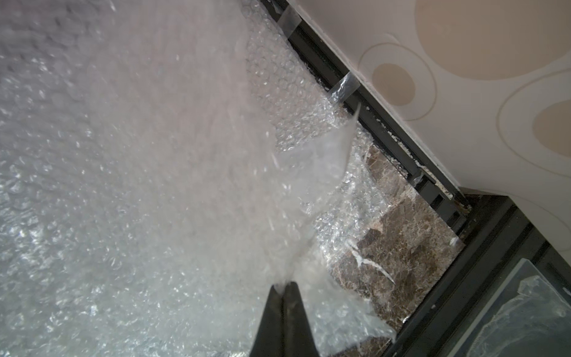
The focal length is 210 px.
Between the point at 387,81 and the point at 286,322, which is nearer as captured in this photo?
the point at 286,322

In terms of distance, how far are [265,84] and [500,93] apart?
0.205 m

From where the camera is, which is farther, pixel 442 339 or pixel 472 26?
pixel 442 339

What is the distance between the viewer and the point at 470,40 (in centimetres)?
16.3

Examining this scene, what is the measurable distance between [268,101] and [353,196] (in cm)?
12.6

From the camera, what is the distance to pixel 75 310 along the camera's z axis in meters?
0.158

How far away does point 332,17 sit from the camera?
24.3cm

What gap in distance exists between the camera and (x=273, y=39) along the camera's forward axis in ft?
0.672

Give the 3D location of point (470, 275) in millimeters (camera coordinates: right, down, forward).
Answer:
(213, 105, 239)

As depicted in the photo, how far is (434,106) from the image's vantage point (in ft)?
0.755

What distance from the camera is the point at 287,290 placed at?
0.087 metres

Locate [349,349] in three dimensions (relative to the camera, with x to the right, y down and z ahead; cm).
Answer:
(7.0, 17.5, 22.6)

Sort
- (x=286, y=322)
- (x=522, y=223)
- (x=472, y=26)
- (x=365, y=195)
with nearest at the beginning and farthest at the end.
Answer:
(x=286, y=322) → (x=472, y=26) → (x=365, y=195) → (x=522, y=223)

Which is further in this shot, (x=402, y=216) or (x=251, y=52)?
(x=402, y=216)

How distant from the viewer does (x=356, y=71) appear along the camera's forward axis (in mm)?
276

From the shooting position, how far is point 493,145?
0.700 feet

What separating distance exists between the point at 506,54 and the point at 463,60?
2.8 cm

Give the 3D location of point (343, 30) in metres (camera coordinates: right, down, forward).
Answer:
(0.069, -0.164, 0.245)

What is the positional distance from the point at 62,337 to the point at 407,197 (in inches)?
13.14

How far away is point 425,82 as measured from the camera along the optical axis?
216 millimetres

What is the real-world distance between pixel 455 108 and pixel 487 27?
0.078 m

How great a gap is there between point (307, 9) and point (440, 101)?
0.191 m

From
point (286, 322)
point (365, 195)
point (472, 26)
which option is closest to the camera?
point (286, 322)
